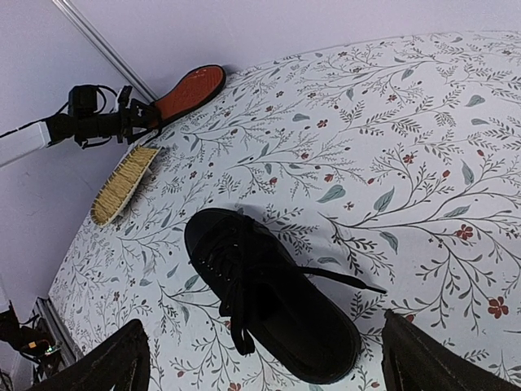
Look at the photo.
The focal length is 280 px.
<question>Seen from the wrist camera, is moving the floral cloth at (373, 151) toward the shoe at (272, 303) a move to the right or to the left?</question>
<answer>Left.</answer>
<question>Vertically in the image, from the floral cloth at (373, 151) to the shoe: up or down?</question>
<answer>Down.</answer>
